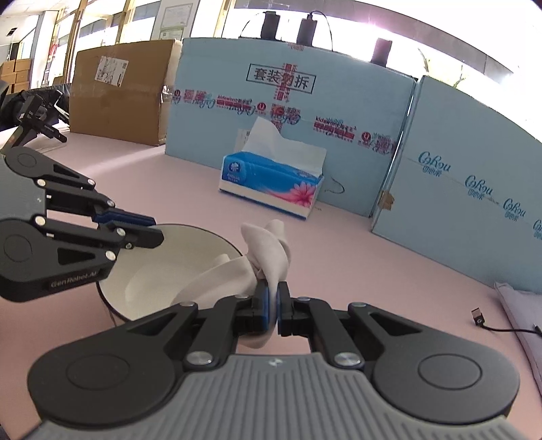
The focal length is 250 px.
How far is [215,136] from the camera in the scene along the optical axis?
0.497 m

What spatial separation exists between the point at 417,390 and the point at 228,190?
0.403 metres

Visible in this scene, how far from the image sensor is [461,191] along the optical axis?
319mm

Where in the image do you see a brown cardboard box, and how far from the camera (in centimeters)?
(118, 91), 53.0 centimeters

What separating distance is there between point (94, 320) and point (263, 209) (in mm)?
298

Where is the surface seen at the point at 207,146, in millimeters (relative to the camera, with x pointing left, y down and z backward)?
(140, -168, -510)

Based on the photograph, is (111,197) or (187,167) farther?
(187,167)

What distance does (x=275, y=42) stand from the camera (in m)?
0.388

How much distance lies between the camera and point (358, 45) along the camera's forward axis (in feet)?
6.146

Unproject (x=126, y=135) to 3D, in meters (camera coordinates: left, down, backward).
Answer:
(0.413, -0.249, -0.593)

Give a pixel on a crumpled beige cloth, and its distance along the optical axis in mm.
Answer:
(268,250), 144 mm

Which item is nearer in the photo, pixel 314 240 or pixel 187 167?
pixel 314 240

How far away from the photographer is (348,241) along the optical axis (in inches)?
14.69

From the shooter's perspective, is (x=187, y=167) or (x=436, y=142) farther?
(x=187, y=167)

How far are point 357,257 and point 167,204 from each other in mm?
286

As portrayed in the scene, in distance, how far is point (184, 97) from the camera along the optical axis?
477 mm

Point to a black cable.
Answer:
(478,318)

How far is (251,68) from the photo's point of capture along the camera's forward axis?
1.382 ft

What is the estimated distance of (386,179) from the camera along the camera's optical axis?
41.3 centimetres

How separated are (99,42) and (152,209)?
419.3 cm

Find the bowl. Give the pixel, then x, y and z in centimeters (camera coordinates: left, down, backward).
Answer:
(176,271), at (7.8, 3.8, -19.1)
